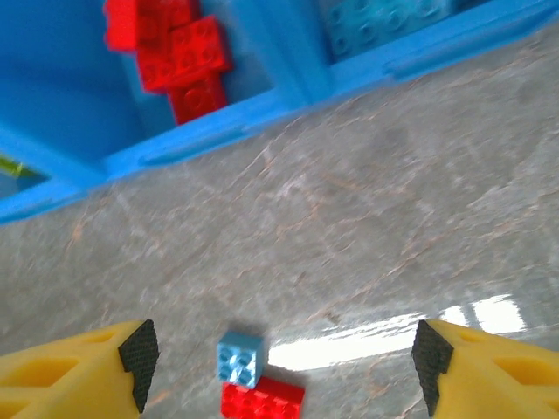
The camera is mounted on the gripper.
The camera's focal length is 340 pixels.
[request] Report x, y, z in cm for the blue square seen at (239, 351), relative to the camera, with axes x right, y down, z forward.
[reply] -3.3, 11.0, 25.9
